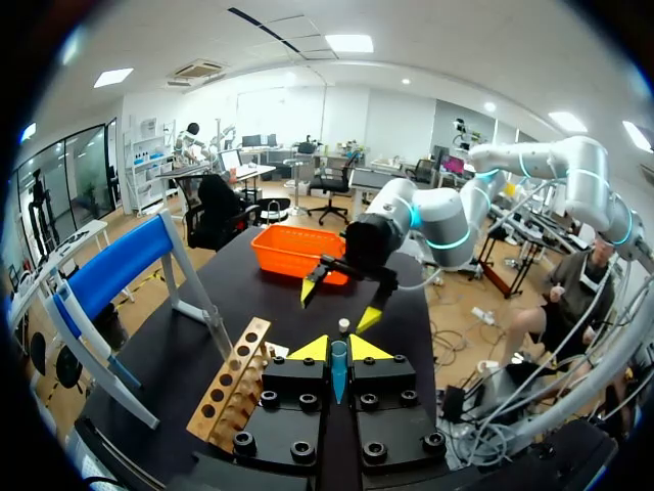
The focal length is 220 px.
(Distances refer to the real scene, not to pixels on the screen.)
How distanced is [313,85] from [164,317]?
5618 mm

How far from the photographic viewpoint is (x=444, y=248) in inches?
15.57

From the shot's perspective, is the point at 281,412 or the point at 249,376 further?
the point at 249,376

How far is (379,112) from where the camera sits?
13.492ft

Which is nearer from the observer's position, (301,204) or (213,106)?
(301,204)

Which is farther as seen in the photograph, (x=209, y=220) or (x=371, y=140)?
(x=371, y=140)

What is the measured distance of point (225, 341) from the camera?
239 mm

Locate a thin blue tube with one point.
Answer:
(337,371)

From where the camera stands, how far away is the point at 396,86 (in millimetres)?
3483

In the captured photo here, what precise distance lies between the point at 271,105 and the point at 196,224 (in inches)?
191.95

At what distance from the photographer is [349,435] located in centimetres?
26.6

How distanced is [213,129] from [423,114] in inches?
206.60

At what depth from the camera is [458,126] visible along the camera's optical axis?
1635 millimetres

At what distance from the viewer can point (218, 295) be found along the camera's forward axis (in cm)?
51.1

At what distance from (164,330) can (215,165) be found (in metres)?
2.655

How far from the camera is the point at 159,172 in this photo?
10.246ft

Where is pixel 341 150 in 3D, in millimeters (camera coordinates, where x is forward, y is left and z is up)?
(3874, -77, 2048)

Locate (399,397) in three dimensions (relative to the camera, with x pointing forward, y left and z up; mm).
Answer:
(67, -23, -53)
